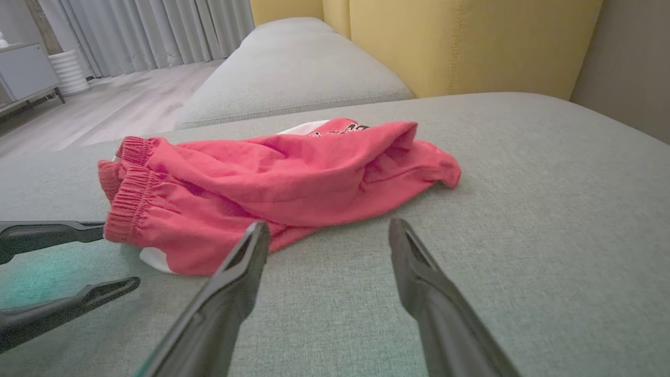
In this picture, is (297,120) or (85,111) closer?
(297,120)

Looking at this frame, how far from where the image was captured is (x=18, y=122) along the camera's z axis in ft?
7.051

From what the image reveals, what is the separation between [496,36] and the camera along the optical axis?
0.562 m

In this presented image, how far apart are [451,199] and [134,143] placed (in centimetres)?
26.7

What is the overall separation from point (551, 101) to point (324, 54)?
0.664 meters

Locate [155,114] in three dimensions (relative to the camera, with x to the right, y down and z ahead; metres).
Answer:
(-1.159, -0.479, 1.892)

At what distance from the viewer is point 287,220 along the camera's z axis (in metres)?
0.209

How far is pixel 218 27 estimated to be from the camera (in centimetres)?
332.9

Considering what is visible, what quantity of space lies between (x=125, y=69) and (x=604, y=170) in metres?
4.329

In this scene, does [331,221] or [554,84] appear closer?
[331,221]

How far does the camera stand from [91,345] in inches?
6.62

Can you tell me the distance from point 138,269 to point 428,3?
2.273 ft

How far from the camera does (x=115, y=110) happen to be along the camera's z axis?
2090mm

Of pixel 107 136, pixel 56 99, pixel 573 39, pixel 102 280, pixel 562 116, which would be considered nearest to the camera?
pixel 102 280

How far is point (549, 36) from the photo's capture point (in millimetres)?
570

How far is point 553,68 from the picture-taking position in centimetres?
60.6

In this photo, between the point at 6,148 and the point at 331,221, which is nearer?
the point at 331,221

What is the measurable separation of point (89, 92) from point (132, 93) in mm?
630

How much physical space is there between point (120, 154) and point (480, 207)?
0.302 m

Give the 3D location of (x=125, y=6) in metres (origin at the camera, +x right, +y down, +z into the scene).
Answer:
(-2.217, -1.934, 3.092)

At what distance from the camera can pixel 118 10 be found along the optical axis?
3103 mm

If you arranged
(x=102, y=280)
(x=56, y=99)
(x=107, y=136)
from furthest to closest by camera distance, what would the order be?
(x=56, y=99) > (x=107, y=136) > (x=102, y=280)

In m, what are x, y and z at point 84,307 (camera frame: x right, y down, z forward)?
(-0.146, 0.069, 0.160)
